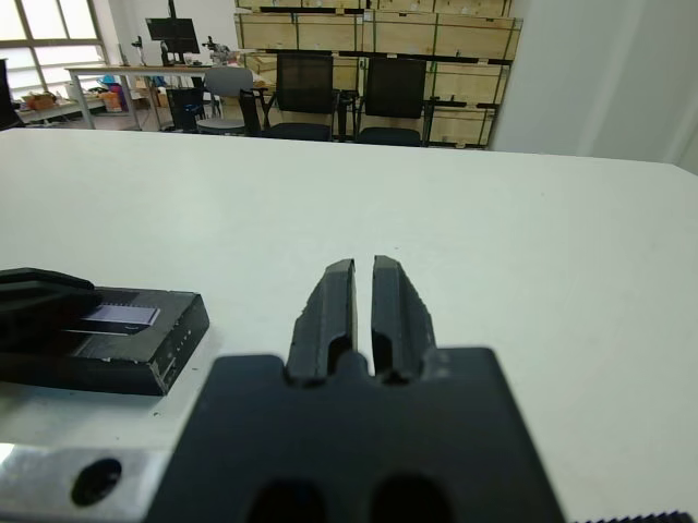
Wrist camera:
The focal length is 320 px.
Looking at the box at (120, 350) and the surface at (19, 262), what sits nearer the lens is the box at (120, 350).
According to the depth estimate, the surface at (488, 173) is 0.487 m from the camera.
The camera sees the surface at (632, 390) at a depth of 0.176 m.
